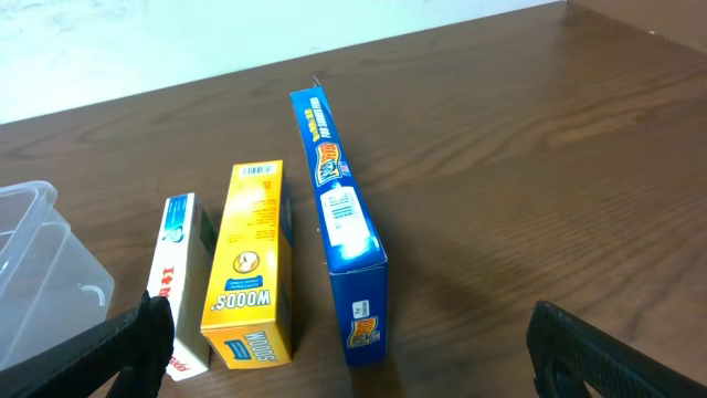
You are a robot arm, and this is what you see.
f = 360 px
| range to pixel (138, 140) (meters) | 0.445 |
| pixel (334, 49) depth estimate (meters) | 0.574 |
| d(pixel (619, 205), pixel (334, 49)) (meters) | 0.449 |
